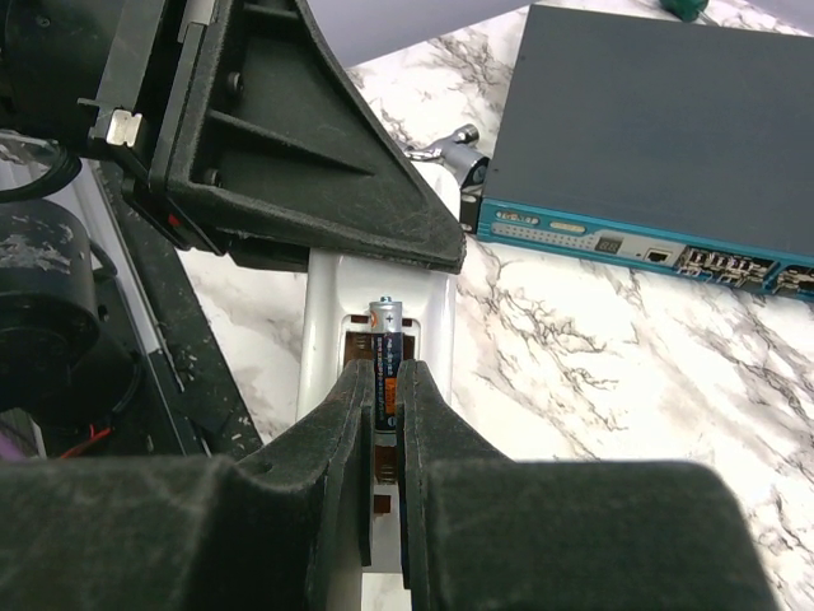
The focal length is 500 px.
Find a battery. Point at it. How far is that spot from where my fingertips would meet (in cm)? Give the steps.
Where the fingertips would meet: at (390, 374), depth ≈ 14.9 cm
Battery: at (386, 311), depth ≈ 14.5 cm
Forward = object depth − fingertip depth = 14.5 − 14.9 = -0.4 cm
Right of the fingertips ≈ -0.1 cm
Down from the fingertips ≈ -1.9 cm
Distance = √(forward² + right² + down²) = √((-0.4)² + (-0.1)² + (-1.9)²) = 1.9 cm
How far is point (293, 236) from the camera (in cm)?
14.2
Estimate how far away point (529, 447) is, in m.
0.307
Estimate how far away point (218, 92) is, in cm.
13.4
